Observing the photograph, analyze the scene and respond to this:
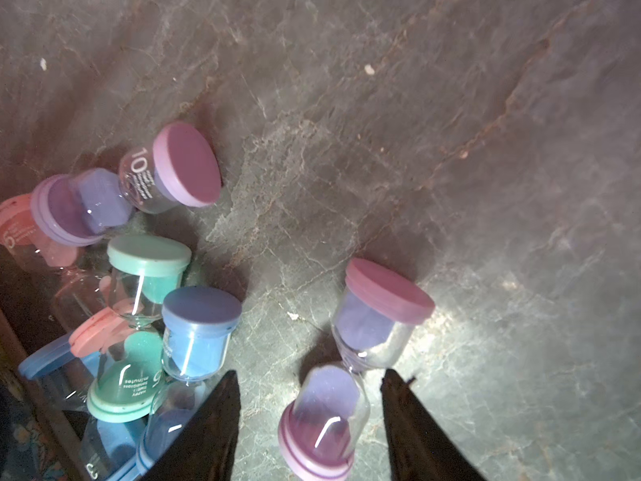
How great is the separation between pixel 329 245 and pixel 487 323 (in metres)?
0.093

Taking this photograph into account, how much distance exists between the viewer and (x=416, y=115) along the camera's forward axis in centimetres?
14.4

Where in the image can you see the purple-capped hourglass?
[326,416]

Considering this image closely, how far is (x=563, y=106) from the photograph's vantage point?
132mm

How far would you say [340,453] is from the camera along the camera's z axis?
0.438ft

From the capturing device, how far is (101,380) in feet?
0.529

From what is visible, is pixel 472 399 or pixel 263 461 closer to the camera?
pixel 472 399

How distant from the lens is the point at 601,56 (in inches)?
5.01

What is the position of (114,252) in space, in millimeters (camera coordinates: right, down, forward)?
(-111, 6, 140)

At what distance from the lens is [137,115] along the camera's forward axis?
17.5cm

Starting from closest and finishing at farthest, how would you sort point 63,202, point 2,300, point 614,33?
point 614,33 < point 63,202 < point 2,300

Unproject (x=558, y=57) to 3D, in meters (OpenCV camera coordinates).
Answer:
(0.111, -0.080, 0.130)

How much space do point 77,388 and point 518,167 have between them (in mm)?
297

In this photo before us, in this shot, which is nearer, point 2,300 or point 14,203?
point 14,203

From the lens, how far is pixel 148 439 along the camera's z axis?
0.525 ft

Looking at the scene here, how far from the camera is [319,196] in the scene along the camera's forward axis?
159 millimetres

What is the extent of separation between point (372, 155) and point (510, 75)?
7.3 centimetres

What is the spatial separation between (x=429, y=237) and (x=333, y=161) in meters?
0.066
